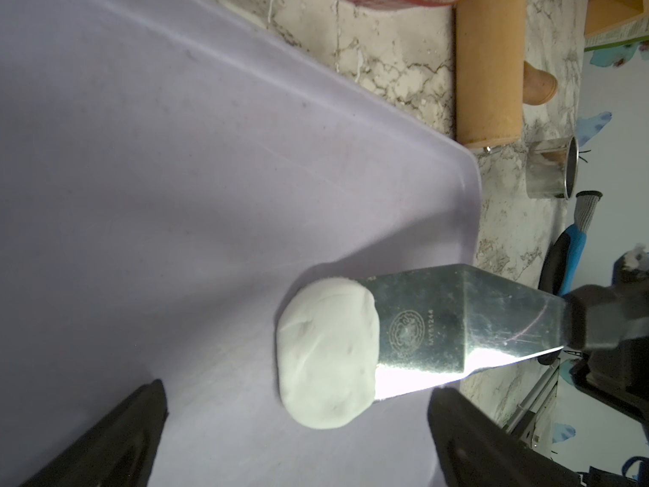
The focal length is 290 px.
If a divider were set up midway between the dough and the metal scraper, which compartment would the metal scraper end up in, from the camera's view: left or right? right
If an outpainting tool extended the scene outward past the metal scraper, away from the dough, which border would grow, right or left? right
